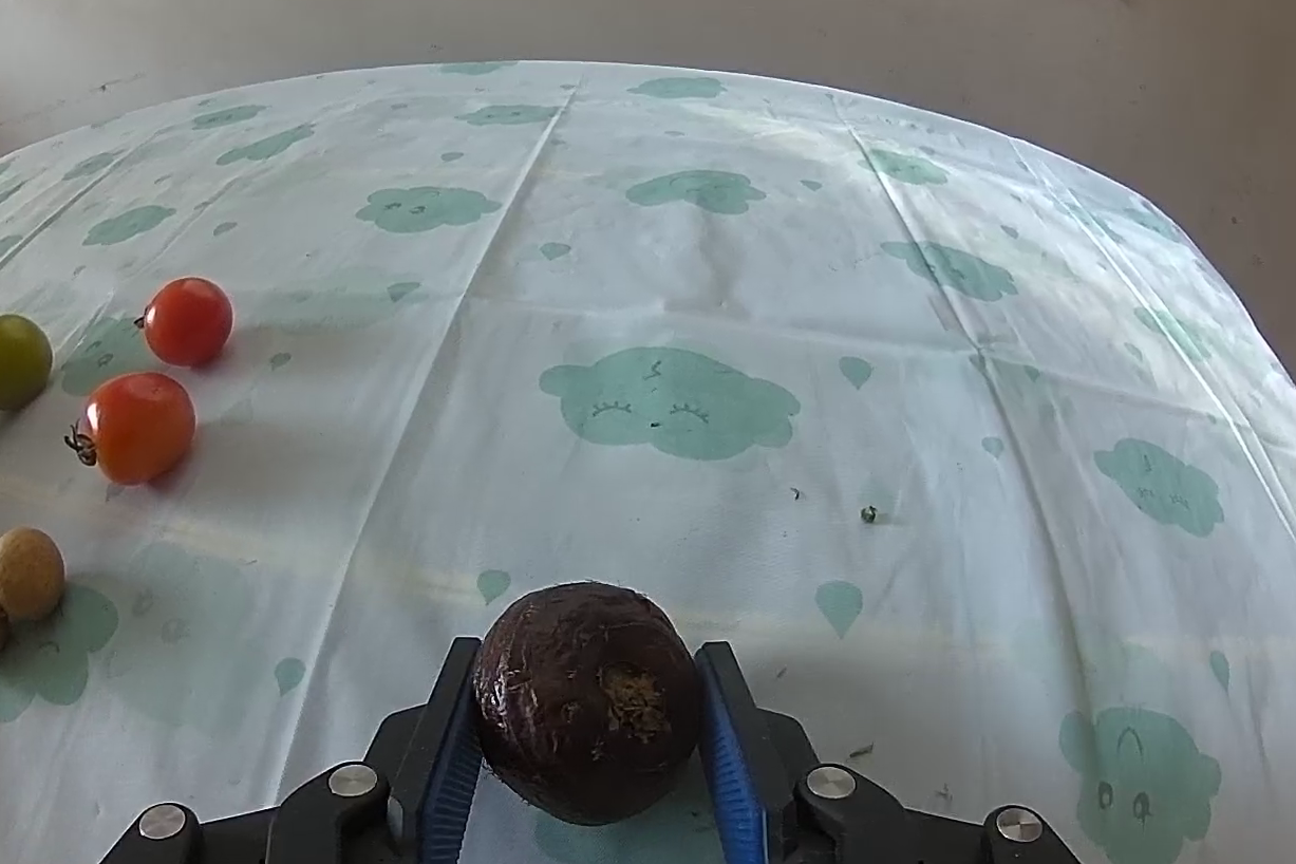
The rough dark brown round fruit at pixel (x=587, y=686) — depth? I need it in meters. It's roughly 0.097 meters from the lens.
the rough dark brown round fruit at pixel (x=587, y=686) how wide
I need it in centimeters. Approximately 3.7 centimeters.
